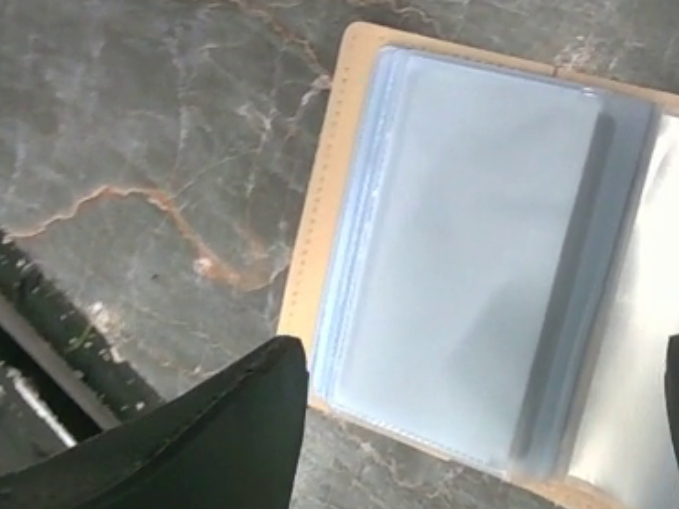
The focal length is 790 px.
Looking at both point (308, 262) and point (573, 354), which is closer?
point (573, 354)

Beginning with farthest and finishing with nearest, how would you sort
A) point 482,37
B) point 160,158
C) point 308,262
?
point 160,158 > point 308,262 > point 482,37

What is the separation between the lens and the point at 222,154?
23.9cm

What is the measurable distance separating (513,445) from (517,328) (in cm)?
2.9

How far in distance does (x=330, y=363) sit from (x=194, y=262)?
0.058 meters

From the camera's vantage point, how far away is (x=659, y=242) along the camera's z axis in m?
0.169

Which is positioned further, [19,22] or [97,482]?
[19,22]

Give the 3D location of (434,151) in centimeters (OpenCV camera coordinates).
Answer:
(2.4, -2.5, 19.3)

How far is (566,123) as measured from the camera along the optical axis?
17.4 cm

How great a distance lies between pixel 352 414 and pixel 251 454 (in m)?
0.092

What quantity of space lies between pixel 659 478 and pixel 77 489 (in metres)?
0.135

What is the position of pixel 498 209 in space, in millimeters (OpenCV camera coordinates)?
(38, -11, 184)

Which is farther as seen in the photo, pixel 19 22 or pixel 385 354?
pixel 19 22

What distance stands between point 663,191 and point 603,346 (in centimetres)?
3.9

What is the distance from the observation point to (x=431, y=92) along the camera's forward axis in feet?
0.631

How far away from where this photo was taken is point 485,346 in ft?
0.617

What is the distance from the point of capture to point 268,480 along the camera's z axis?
0.126m

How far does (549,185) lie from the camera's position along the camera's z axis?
0.581 ft

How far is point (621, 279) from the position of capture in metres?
0.175

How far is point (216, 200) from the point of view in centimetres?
24.1

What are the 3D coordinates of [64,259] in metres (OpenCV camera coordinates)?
(-0.085, 0.002, 0.273)

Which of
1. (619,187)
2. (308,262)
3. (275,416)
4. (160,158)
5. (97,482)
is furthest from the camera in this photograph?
(160,158)

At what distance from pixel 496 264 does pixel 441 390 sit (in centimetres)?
3.5
